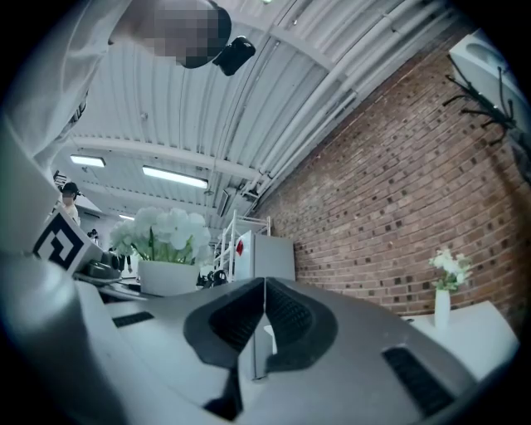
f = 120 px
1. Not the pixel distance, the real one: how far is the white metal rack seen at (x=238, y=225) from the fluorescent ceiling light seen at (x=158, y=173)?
162.9 centimeters
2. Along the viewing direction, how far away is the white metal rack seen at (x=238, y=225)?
194.3 centimeters
